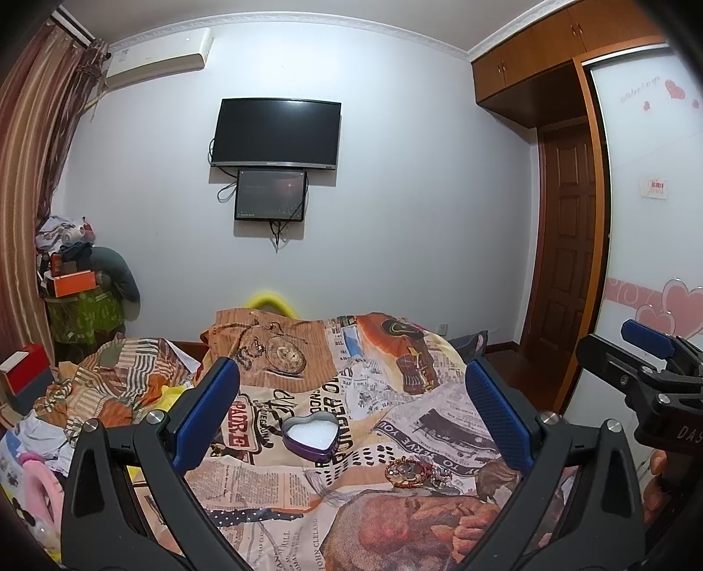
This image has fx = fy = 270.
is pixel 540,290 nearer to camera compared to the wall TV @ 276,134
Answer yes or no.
no
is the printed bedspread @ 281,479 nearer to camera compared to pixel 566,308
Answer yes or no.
yes
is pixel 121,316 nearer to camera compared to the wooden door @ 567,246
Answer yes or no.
yes
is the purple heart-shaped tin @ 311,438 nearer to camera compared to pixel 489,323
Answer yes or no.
yes
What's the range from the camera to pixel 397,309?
178.5 cm.
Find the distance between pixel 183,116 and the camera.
The camera is 120.4 cm from pixel 183,116.
